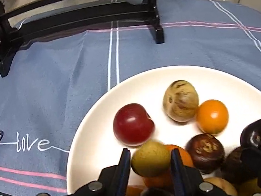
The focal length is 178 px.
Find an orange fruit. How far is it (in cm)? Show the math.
Position in the image: (212, 117)
Edge pixels: (208, 133), (216, 99)
Size in pixels = sqrt((216 - 208)^2 + (133 - 99)^2) = 35 px
Actual size: about 3.7 cm
Depth = focal length * actual size / size in pixels = 178 * 3.7 / 35 = 18.8 cm
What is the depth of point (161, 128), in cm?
20.1
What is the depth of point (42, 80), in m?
0.25
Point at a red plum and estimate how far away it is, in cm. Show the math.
Position in the image: (132, 124)
Edge pixels: (115, 136), (148, 115)
Size in pixels = sqrt((148 - 115)^2 + (136 - 115)^2) = 39 px
Actual size: about 3.8 cm
Depth = focal length * actual size / size in pixels = 178 * 3.8 / 39 = 17.3 cm
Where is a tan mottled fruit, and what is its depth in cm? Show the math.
Position in the image: (180, 101)
Edge pixels: (178, 122), (183, 80)
Size in pixels = sqrt((183 - 178)^2 + (122 - 80)^2) = 42 px
Actual size: about 4.6 cm
Depth = focal length * actual size / size in pixels = 178 * 4.6 / 42 = 19.5 cm
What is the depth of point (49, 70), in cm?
26.5
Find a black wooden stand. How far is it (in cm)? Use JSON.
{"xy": [80, 14], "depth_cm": 31.2}
